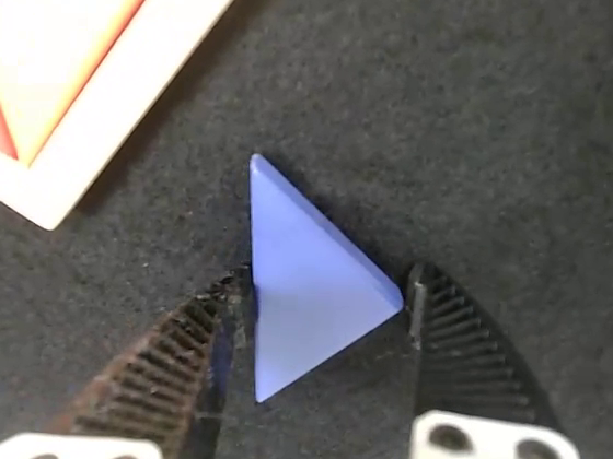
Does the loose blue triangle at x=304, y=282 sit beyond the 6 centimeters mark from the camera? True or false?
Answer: True.
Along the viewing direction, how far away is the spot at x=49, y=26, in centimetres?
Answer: Roughly 8.5 centimeters.
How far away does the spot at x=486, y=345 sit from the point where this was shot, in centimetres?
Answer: Roughly 9.8 centimeters.
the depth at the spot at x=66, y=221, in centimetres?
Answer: Roughly 11.1 centimeters.
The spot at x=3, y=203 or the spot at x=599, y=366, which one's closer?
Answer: The spot at x=3, y=203.
